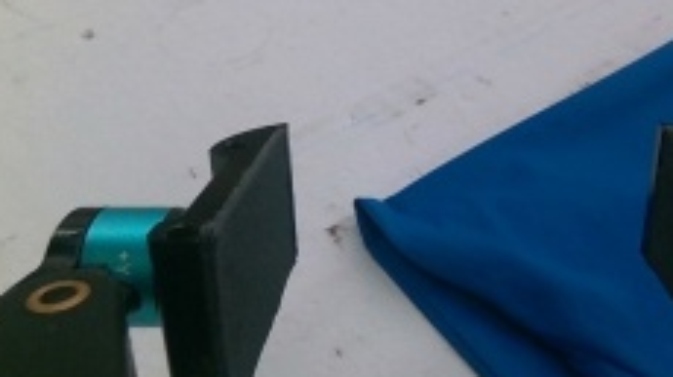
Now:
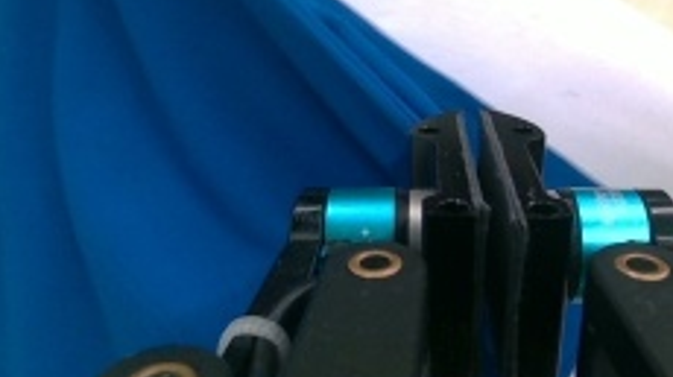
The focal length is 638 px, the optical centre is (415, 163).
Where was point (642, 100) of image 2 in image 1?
out of view
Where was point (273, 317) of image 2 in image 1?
on the gripper
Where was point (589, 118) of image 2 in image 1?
out of view
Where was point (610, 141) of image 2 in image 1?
out of view
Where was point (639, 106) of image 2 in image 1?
out of view
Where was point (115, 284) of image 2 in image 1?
out of view
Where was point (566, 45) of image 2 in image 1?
out of view
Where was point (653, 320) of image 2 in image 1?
on the gripper
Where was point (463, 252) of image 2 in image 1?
on the gripper
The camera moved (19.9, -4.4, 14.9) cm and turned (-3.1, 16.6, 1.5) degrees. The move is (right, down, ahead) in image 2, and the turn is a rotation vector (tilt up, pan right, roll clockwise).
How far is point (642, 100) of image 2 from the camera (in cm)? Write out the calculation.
Same point in image 1: out of view, so can't triangulate
Depth by eye ~ 28.3 cm
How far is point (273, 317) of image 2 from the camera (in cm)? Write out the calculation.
Same point in image 1: it moves with the camera, so can't triangulate
Depth by eye ~ 7.6 cm
